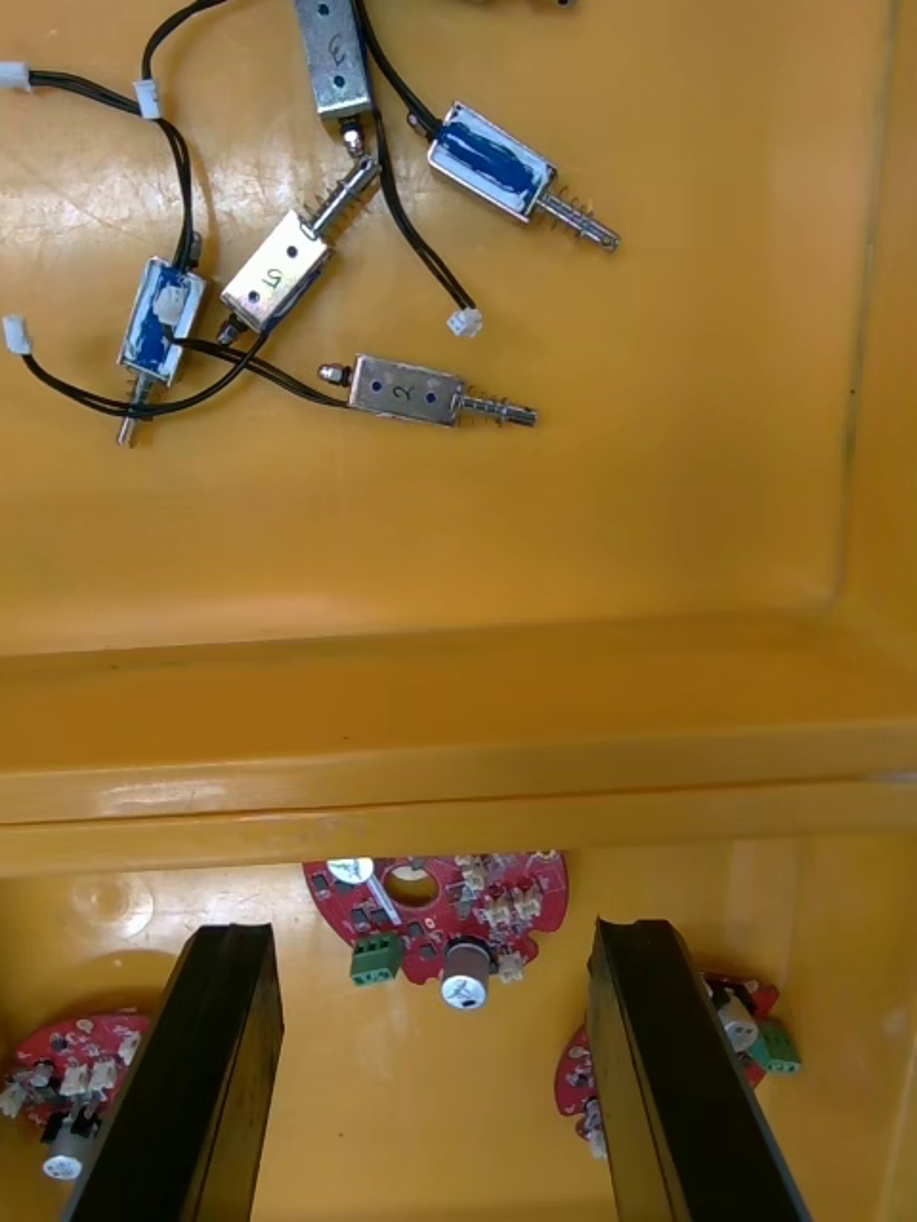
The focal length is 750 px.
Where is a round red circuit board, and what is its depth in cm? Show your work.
Pixel: (501, 902)
Opposite edges: (329, 922), (564, 914)
Span in pixels = sqrt((564 - 329)**2 + (922 - 914)**2) = 235 px
Real span ~ 8.4 cm
Depth = focal length * real span / span in pixels = 750 * 8.4 / 235 = 26.8 cm
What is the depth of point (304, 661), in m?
0.228
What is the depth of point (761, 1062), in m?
0.273
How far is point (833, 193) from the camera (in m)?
0.201
